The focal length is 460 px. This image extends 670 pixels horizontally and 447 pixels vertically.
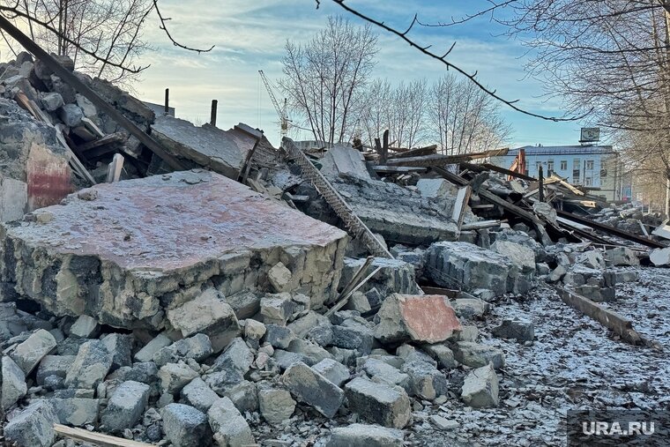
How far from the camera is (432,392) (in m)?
2.80

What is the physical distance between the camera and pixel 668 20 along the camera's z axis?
5746 mm

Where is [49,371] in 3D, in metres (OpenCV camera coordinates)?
(-1.61, 0.84, 2.61)

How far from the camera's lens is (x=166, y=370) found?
99.0 inches

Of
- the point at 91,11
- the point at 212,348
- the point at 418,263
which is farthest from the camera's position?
the point at 91,11

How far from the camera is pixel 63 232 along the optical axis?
10.9 ft

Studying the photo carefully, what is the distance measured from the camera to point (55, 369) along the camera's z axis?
8.60 feet

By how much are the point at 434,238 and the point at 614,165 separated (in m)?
7.79

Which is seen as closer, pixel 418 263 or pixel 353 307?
pixel 353 307

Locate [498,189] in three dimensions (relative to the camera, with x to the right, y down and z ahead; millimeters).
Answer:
(3919, -803, 11055)

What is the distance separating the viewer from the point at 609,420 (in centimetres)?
258

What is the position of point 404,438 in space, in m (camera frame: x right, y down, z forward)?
(0.35, 1.10, 2.35)

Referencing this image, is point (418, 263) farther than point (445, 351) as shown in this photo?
Yes

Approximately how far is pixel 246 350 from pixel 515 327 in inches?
97.8

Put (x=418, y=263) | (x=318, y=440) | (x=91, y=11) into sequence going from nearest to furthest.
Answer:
(x=318, y=440) < (x=418, y=263) < (x=91, y=11)

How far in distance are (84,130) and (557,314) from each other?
615 centimetres

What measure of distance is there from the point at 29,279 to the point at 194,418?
70.9 inches

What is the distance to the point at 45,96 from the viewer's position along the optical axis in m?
5.96

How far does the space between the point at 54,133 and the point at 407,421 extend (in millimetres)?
4488

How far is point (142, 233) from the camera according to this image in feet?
11.6

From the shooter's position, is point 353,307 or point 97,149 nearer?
point 353,307

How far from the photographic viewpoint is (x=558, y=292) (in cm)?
589

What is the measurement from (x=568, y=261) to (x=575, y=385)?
16.2 ft
